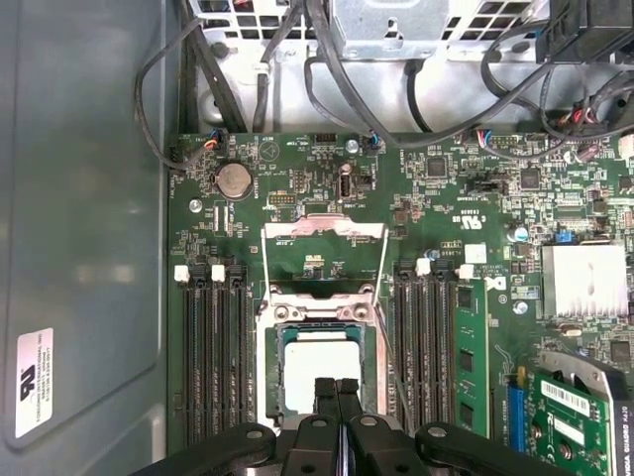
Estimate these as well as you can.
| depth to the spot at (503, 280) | 9 in |
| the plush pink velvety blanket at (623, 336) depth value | not found |
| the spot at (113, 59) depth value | 7 in |
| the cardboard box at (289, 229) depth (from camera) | not in the image |
